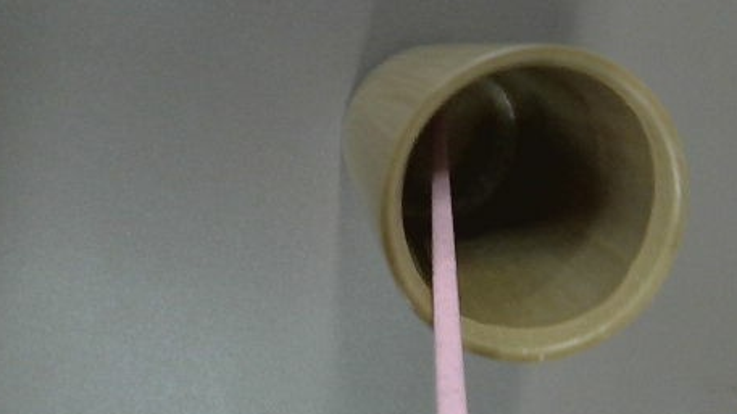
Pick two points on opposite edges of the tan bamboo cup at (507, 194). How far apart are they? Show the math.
True size ≈ 8.8 cm
Endpoints: (385, 245), (671, 127)
Size in the image = sqrt((671 - 385)^2 + (245 - 127)^2) = 309 px
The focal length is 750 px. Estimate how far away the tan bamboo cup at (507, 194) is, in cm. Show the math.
Depth = focal length * true size / size in the image = 750 * 8.8 / 309 = 21.4 cm
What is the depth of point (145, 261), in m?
0.302
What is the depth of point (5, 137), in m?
0.287
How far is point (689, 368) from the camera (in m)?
0.349
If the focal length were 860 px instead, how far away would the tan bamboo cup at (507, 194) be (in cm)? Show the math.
Depth = focal length * true size / size in the image = 860 * 8.8 / 309 = 24.5 cm
